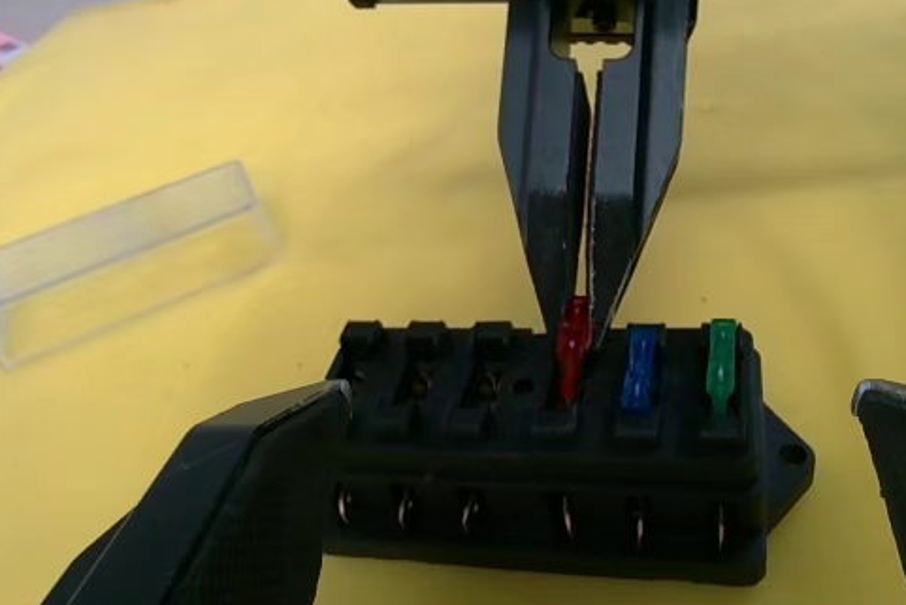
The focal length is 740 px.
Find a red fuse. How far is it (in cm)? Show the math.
Location: (573, 340)
Opposite edges: (573, 298), (573, 404)
Apparent span = 404 - 298 = 106 px
Actual span ~ 2.0 cm
Distance = focal length * actual span / apparent span = 740 * 2.0 / 106 = 14.0 cm
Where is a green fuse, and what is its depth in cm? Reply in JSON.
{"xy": [724, 330], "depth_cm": 13.6}
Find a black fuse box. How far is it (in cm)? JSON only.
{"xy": [464, 462], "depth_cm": 13.4}
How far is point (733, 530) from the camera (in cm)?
13.2
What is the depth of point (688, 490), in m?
0.127
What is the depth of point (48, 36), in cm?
46.4
